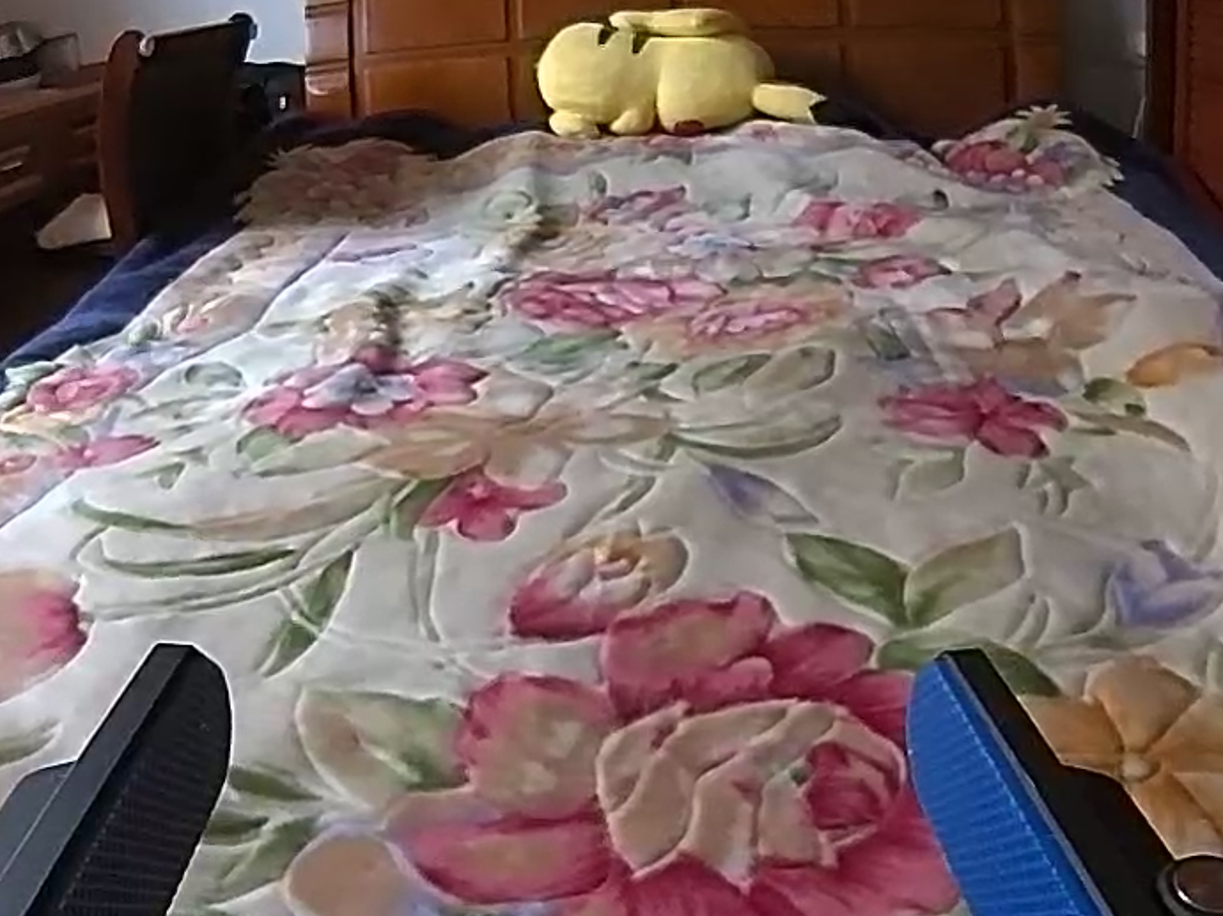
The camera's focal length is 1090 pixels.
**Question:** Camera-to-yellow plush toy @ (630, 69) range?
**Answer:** approx. 1.65 metres

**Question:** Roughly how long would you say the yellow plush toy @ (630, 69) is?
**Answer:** approx. 0.37 metres

